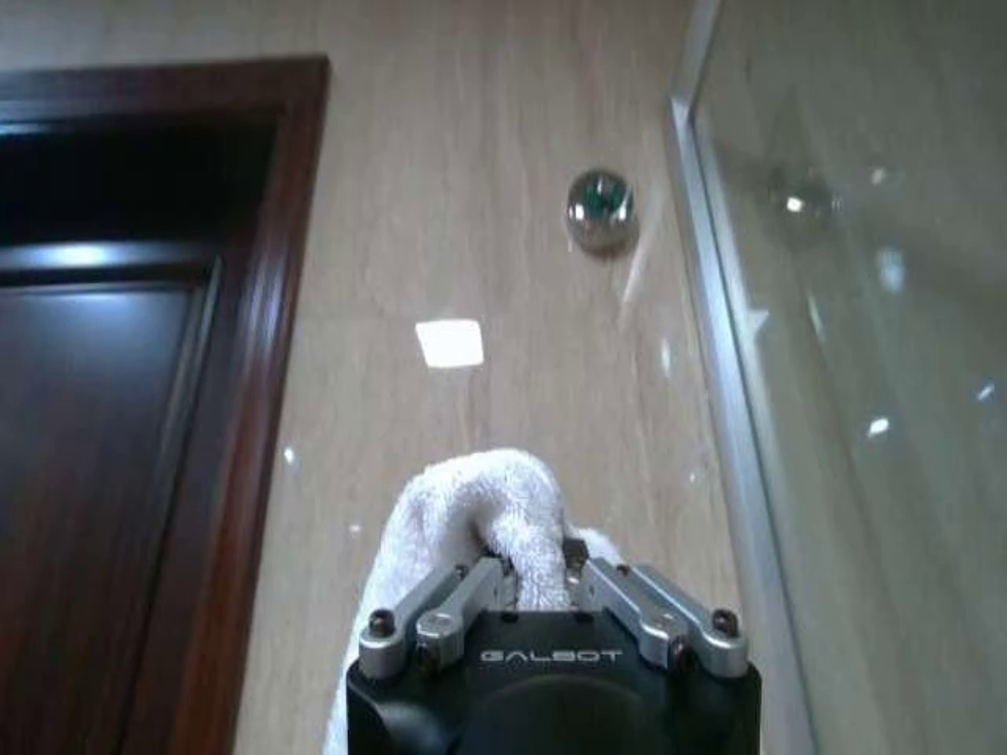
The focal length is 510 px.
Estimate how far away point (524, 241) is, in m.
0.668
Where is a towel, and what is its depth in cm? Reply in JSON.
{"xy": [471, 504], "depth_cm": 18.3}
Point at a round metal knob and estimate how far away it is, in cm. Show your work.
Pixel: (600, 213)
Endpoints: (567, 213), (634, 213)
Apparent span = 634 - 567 = 67 px
Real span: about 8.5 cm
Distance = focal length * real span / apparent span = 510 * 8.5 / 67 = 64.7 cm
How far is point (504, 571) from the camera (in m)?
0.174
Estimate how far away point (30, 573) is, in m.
0.659
